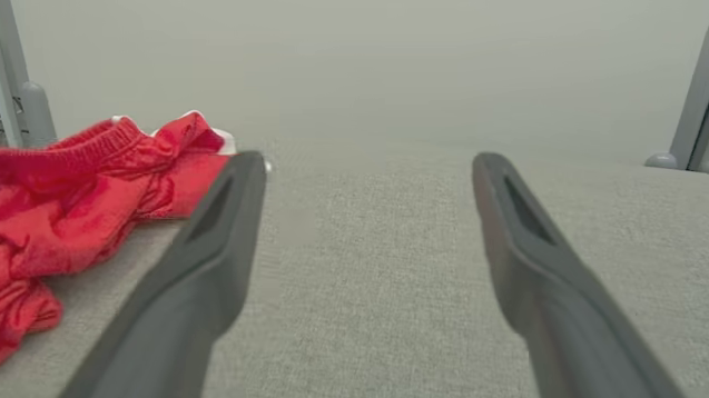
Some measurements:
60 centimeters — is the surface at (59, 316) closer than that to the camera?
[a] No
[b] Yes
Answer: [b]
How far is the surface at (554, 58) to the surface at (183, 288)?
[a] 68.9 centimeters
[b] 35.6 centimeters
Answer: [a]
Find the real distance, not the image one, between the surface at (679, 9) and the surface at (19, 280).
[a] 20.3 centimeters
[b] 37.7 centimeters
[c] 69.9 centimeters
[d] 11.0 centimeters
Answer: [c]
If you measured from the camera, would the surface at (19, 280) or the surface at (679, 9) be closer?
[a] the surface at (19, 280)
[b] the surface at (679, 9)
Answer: [a]
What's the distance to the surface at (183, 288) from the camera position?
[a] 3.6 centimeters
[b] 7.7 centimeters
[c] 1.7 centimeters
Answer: [b]
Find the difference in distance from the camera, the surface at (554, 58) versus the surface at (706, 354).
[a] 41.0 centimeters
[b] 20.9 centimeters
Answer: [a]
